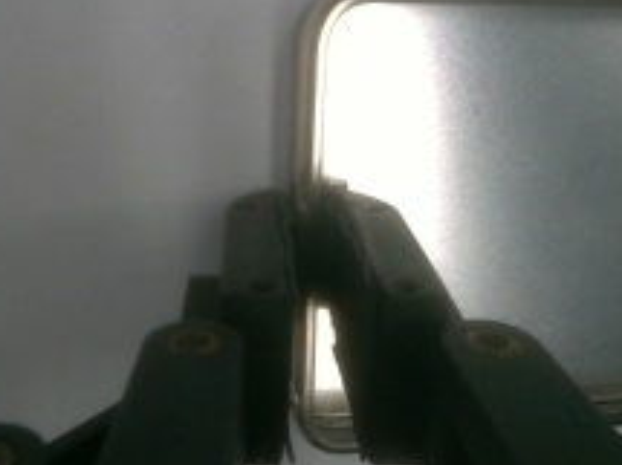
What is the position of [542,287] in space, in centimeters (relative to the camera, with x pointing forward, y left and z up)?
(12.5, -4.3, -1.0)

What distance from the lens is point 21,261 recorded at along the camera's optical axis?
100 millimetres

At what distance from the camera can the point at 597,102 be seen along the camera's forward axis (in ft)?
0.386

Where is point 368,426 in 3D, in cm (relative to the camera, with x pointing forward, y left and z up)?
(7.5, -0.6, -2.2)

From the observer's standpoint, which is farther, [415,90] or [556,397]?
[415,90]

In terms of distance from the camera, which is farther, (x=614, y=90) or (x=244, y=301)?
(x=614, y=90)

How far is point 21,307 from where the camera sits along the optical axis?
10.2cm

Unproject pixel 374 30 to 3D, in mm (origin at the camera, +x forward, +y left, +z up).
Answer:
(102, -10, 33)

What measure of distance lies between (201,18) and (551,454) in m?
0.075

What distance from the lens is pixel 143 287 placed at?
0.350 feet

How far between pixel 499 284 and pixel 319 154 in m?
0.044

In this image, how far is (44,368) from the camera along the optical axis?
0.350 ft

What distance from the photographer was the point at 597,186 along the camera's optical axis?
12.3cm

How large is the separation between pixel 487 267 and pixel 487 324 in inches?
1.93

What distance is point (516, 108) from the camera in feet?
0.372

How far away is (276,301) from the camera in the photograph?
70mm

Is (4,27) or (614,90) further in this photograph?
(614,90)

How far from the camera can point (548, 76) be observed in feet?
0.372

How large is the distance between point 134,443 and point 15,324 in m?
0.062

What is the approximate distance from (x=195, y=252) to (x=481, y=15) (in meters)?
0.063

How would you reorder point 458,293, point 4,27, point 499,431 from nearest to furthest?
point 499,431 → point 4,27 → point 458,293

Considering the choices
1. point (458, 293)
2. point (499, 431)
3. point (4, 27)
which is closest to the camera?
point (499, 431)
